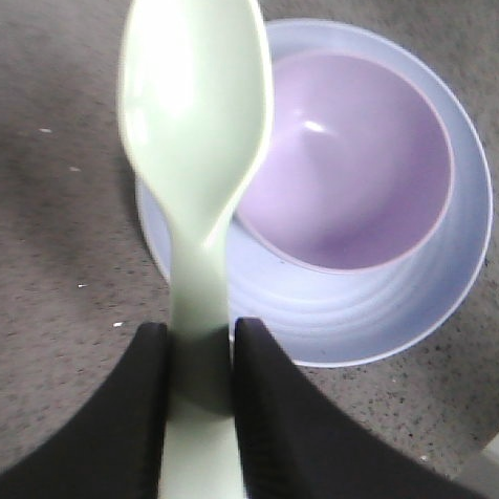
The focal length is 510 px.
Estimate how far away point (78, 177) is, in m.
0.336
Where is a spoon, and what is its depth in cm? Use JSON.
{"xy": [194, 108], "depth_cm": 13.1}
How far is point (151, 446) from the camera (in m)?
0.077
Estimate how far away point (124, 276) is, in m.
0.325
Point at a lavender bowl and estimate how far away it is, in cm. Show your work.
Position in the image: (350, 190)
Edge pixels: (327, 269), (379, 64)
Span in pixels = √((379 - 327)² + (269 - 64)²) = 211 px
Physical span ≈ 12.6 cm
Distance from the camera = focal length × physical span / span in pixels = 510 × 12.6 / 211 = 30.5 cm
